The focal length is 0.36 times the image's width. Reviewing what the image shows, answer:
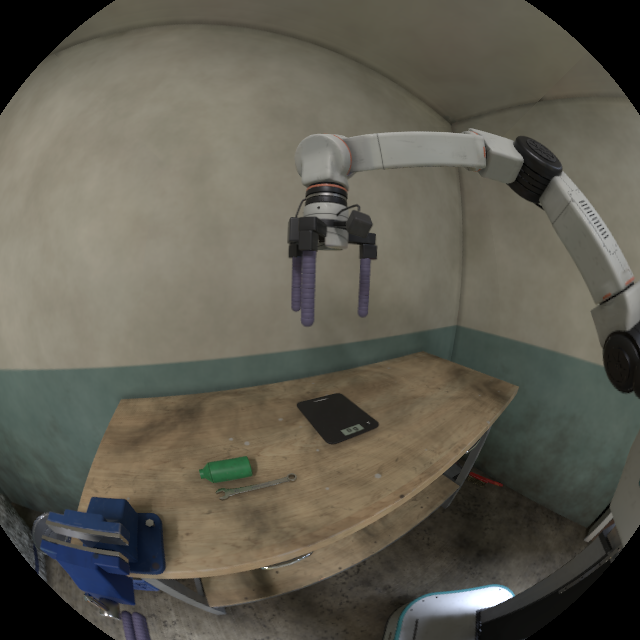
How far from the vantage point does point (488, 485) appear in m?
0.987

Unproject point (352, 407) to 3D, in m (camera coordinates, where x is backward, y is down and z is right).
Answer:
(-0.665, 0.269, 0.100)

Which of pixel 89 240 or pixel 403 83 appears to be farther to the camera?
pixel 403 83

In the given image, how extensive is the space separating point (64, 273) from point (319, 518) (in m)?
0.990

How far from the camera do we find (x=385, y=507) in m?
0.322

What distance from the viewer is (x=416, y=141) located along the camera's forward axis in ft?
0.794

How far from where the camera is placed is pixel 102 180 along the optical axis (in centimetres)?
40.3

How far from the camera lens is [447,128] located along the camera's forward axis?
1097mm

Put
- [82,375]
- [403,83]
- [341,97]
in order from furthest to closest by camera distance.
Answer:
1. [403,83]
2. [341,97]
3. [82,375]

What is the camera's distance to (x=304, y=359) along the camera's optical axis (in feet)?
2.930

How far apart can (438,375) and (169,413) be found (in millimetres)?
1064

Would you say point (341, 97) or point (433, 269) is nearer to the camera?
point (341, 97)

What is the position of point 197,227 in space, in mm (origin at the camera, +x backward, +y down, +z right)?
(-616, -294, -390)

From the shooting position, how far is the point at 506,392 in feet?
2.294

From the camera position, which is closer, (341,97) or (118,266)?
(118,266)

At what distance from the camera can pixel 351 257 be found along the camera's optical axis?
90.6 centimetres

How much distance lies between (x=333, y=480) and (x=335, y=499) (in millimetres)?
52

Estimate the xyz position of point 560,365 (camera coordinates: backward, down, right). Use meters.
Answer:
(-0.749, 0.254, 1.341)

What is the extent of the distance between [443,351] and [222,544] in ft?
5.096

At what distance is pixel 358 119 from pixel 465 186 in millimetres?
931

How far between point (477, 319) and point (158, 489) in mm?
1727

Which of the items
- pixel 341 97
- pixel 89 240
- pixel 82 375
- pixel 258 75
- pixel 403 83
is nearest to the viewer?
pixel 89 240

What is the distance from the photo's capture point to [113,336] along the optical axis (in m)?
0.535
